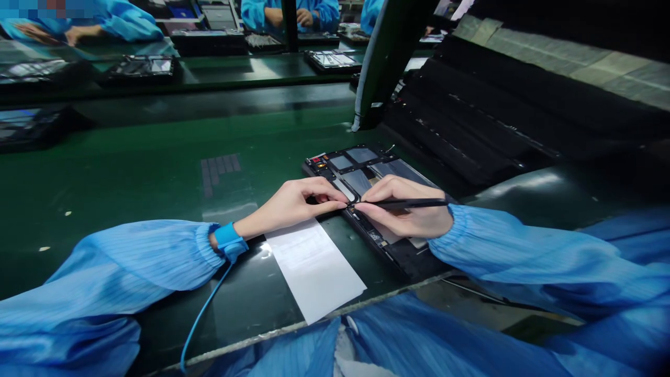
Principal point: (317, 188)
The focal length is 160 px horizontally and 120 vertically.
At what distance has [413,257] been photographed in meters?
0.181

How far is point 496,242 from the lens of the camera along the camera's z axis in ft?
0.493

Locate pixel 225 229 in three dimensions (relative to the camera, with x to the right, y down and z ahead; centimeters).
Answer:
(-9.7, 5.7, 17.1)

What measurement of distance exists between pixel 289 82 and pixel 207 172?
25.09 inches

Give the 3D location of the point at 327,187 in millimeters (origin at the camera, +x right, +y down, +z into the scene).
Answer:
(12, -2, 201)

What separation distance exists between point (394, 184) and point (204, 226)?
200 millimetres

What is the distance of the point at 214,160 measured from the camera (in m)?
0.293

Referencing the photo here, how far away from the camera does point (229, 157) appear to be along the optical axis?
0.980 feet

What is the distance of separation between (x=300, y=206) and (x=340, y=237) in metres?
0.087

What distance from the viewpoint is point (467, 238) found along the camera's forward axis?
158 mm

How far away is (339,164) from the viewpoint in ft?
0.868

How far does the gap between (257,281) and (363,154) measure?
28.1 centimetres

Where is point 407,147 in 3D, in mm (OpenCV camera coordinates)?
(173, -106, 312)

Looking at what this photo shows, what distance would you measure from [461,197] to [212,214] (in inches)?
15.44

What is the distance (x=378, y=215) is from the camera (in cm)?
16.2

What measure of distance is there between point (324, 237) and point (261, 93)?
3.413 ft

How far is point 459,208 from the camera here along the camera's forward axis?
0.597 feet

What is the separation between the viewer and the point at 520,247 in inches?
5.76
